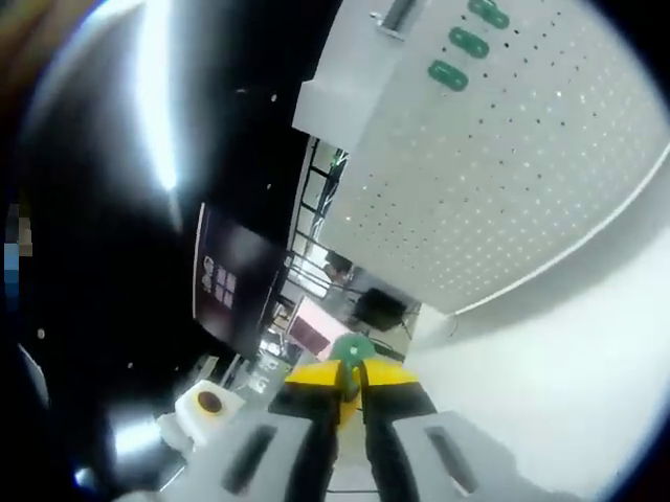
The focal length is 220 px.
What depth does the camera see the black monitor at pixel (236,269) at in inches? Approximately 24.6 inches
